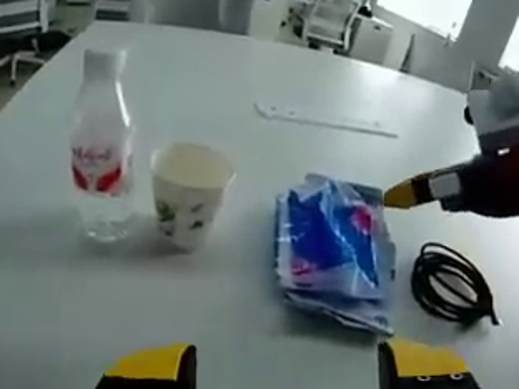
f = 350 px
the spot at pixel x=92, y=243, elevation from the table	0.000 metres
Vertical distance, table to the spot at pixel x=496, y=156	0.160 metres
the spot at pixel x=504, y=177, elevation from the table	0.150 metres
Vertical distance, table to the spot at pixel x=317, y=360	0.000 metres
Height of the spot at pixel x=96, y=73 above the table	0.157 metres
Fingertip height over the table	0.136 metres
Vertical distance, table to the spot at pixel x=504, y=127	0.188 metres
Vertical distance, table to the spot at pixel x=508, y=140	0.180 metres
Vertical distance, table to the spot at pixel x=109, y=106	0.132 metres
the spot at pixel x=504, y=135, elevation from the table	0.181 metres
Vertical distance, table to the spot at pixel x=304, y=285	0.024 metres
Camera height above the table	0.247 metres
